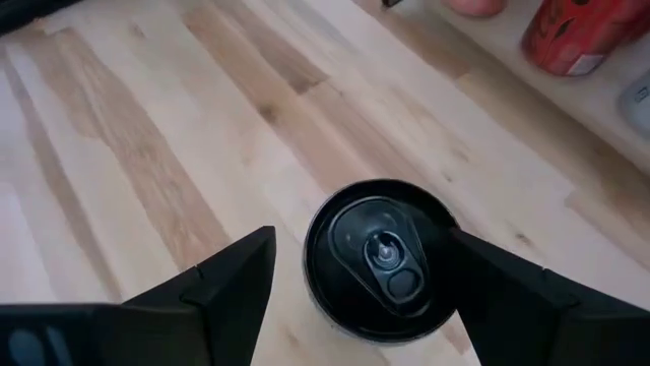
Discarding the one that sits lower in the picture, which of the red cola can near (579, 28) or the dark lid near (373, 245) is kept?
the red cola can
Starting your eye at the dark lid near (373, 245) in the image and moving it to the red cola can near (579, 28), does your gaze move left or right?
right
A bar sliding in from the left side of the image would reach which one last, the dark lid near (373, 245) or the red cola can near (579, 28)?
the red cola can
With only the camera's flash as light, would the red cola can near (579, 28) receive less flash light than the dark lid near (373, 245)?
yes
